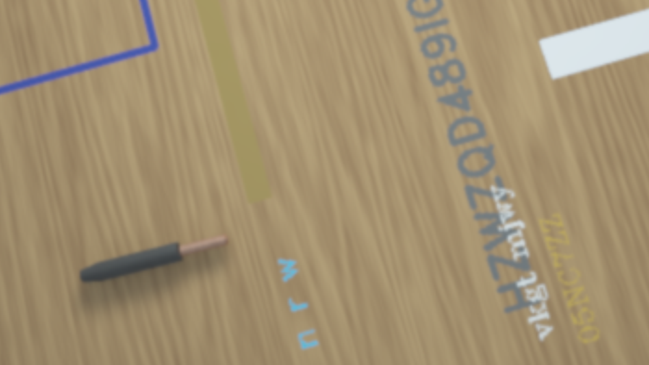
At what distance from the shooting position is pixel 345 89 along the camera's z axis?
0.274 metres

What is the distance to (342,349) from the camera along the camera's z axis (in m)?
0.263

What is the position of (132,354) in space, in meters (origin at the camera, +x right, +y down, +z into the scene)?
(-0.069, 0.062, 0.267)

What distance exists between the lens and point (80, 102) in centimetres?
27.9

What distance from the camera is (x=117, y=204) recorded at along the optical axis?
27.4 cm

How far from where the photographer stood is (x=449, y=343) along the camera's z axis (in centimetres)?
26.1

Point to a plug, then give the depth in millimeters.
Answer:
[147,260], 263 millimeters

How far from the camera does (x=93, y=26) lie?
0.926 ft

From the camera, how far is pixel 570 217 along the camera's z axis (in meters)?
0.264

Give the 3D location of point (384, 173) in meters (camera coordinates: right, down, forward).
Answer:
(0.023, -0.004, 0.270)

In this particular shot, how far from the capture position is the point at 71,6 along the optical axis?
0.931ft
